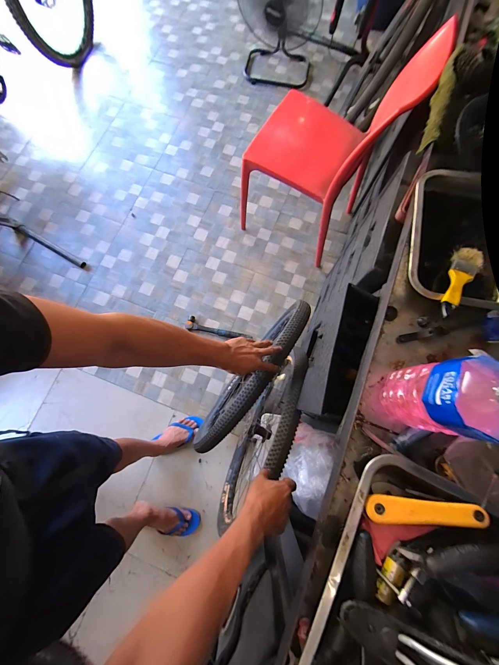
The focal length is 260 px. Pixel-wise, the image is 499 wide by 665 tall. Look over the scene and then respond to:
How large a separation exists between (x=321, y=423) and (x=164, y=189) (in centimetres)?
151.9

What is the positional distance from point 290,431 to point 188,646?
0.404 meters

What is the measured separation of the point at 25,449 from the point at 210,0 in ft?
9.209

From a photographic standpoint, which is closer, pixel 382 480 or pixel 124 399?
pixel 382 480

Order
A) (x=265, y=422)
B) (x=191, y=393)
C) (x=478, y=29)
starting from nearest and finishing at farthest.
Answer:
(x=478, y=29) → (x=265, y=422) → (x=191, y=393)

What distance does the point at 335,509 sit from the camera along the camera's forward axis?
400 millimetres

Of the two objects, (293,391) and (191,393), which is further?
(191,393)

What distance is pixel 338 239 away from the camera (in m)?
1.480

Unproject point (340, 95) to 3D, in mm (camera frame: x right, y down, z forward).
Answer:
(590, -1533, 1713)

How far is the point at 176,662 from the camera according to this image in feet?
0.869

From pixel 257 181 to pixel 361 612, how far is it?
1.700m

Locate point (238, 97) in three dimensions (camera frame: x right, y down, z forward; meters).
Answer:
(-0.072, -1.514, 1.706)

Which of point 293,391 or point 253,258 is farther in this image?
point 253,258

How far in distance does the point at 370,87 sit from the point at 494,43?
854mm

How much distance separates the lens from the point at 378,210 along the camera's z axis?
767 millimetres

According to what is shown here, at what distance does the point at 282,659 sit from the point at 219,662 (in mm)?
371

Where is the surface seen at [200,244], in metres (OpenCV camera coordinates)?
(-0.271, -0.490, 1.466)

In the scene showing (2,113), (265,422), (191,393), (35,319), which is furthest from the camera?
(2,113)

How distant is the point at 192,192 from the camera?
1.537m

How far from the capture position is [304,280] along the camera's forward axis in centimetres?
141.4

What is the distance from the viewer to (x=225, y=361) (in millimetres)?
551

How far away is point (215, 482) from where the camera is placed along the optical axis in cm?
118.3

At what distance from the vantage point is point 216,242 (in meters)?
1.476
